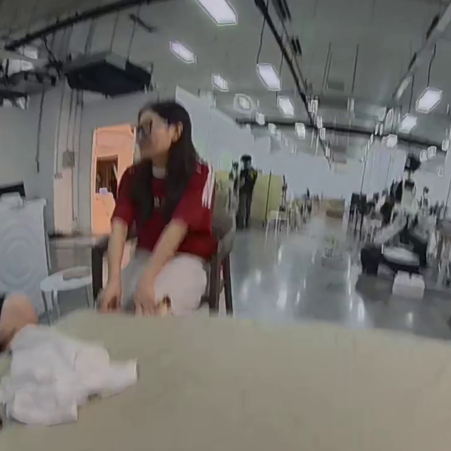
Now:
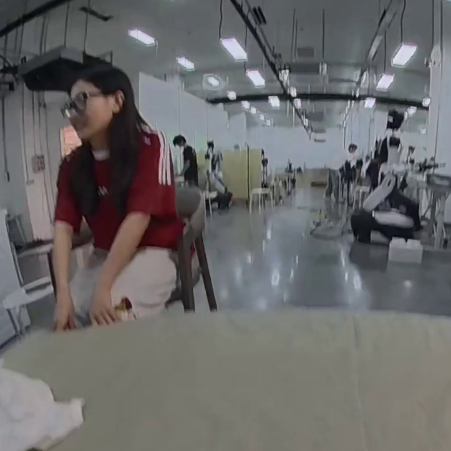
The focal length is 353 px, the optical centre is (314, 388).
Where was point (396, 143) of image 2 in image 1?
[411, 185]
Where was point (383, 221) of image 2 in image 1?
[391, 256]
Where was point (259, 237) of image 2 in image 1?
[271, 258]
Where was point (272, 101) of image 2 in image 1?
[299, 130]
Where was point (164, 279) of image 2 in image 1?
[197, 284]
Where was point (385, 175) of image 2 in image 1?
[397, 214]
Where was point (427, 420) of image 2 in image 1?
[407, 408]
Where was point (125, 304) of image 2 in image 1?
[165, 299]
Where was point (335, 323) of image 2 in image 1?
[339, 334]
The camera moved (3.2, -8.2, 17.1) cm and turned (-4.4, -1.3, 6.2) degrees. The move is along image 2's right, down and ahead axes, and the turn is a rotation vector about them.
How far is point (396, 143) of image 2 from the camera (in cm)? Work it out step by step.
Same point in image 1: (411, 185)
Lens distortion: too large to triangulate
Estimated depth ≈ 303.4 cm
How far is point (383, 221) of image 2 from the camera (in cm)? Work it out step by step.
Same point in image 1: (391, 256)
Lens distortion: too large to triangulate
Estimated depth ≈ 342.8 cm
